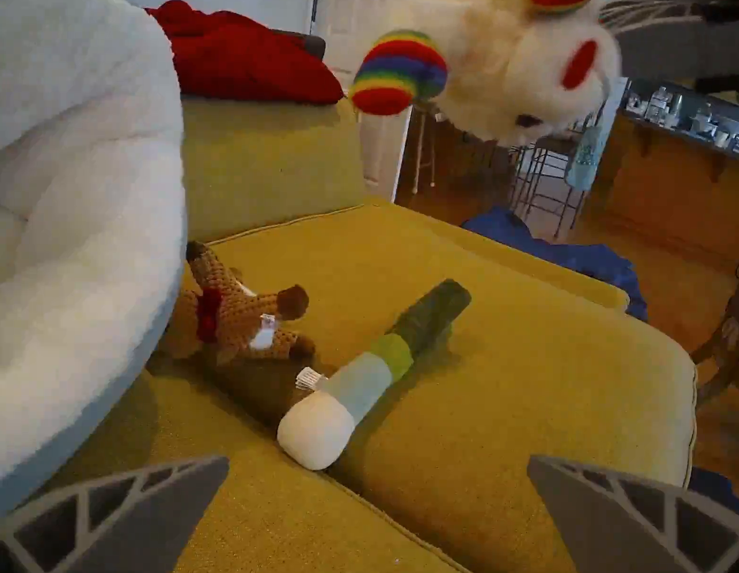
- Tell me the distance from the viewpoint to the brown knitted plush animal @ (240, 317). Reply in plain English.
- The range from the camera to the brown knitted plush animal @ (240, 317) is 41.3 cm.
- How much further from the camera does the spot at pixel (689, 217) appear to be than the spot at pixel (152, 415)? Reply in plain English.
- The front-to-back separation from the spot at pixel (152, 415) back to the spot at pixel (689, 217) is 325.9 cm.
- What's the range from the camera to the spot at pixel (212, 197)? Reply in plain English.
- The spot at pixel (212, 197) is at a depth of 70.2 cm.
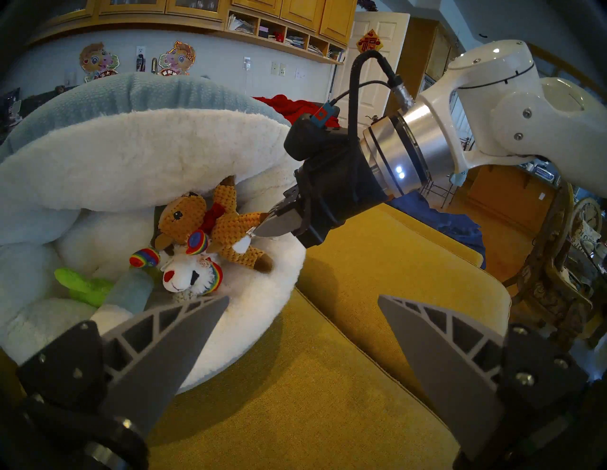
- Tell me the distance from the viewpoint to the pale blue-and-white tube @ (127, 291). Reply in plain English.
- The range from the camera to the pale blue-and-white tube @ (127, 291) is 23.5 cm.
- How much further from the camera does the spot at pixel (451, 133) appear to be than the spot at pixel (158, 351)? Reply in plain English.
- The front-to-back separation from the spot at pixel (158, 351) back to the spot at pixel (451, 133) is 9.7 cm.
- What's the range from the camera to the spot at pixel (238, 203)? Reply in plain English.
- The spot at pixel (238, 203) is at a depth of 42.4 cm.
